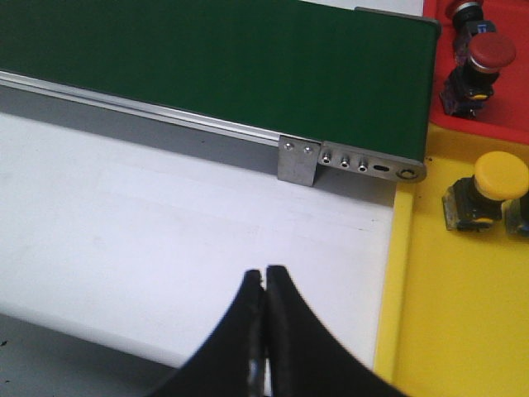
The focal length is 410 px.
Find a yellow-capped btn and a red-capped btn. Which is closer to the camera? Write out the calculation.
Yellow-capped btn: at (484, 192), depth ~ 29.1 cm
Red-capped btn: at (480, 68), depth ~ 34.8 cm
Depths: 29.1 < 34.8
Closer: yellow-capped btn
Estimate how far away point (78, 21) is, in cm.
37.5
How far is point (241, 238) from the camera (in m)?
0.352
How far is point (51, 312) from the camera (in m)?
0.325
